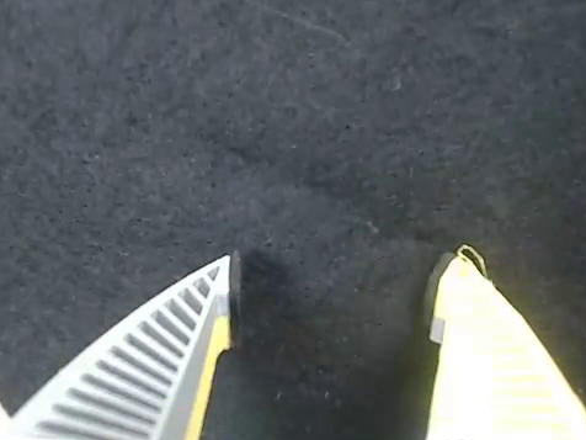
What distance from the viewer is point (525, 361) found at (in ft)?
0.303

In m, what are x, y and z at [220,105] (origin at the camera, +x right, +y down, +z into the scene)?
(-0.015, -0.025, 0.118)

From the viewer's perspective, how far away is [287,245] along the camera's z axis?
0.124 meters

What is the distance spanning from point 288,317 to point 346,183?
0.110 ft

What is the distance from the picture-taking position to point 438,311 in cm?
10.7

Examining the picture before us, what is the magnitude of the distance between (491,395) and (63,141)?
0.328 ft

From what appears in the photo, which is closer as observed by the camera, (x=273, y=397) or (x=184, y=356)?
(x=184, y=356)

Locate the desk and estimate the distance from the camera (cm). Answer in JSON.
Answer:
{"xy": [251, 86], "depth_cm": 11.7}

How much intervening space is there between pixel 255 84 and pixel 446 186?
45 mm

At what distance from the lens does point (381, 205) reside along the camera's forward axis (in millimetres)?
120

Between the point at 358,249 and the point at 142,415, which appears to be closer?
the point at 142,415

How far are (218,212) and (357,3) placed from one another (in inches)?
2.08

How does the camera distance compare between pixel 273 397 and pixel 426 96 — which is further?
pixel 273 397

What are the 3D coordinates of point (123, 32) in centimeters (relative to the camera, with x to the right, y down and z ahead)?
(-3.6, -4.0, 11.7)

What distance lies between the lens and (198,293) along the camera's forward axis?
11.0 centimetres

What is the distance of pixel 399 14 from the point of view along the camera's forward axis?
0.110m

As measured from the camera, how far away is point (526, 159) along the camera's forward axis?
0.378 feet

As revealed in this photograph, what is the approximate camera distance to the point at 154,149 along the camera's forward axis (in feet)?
0.402
